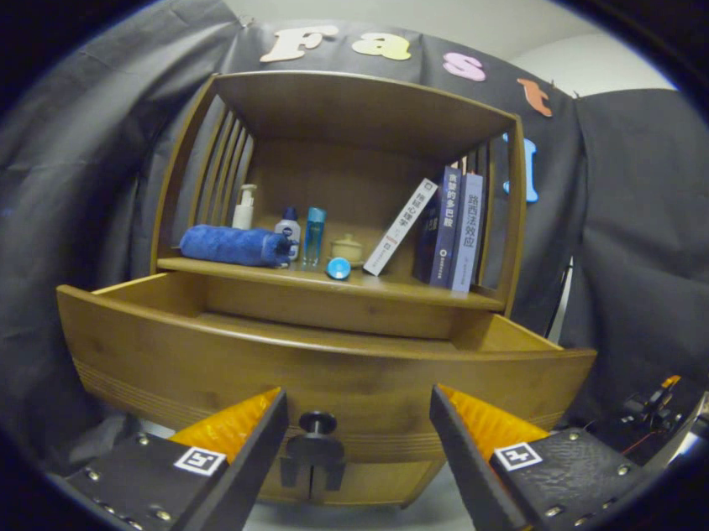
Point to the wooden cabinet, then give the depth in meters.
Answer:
(354, 127), 0.555 meters

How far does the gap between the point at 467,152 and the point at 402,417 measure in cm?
65.9

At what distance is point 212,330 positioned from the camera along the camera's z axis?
15.6cm

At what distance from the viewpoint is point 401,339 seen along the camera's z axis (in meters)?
0.48

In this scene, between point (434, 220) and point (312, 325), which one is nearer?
point (312, 325)

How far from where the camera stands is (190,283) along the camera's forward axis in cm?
39.2

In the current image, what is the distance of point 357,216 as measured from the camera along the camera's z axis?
0.70m

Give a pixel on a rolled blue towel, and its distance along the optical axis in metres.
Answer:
(233, 246), 0.387 metres

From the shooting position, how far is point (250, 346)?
157mm

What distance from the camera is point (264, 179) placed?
672mm

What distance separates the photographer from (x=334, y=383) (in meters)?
0.16

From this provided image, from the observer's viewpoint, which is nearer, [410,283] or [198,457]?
[198,457]

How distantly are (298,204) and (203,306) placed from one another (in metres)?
0.38

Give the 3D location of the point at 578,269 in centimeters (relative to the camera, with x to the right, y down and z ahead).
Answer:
(96.0, -0.7, 89.7)

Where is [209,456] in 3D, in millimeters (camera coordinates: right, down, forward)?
(-51, 73, 62)

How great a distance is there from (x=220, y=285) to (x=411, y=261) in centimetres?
46.4

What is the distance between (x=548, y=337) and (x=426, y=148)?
107.3 cm

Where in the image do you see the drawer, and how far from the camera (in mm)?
[321, 370], 160 mm

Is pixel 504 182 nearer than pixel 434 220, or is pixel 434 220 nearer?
pixel 434 220

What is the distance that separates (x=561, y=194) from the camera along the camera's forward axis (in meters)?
0.83
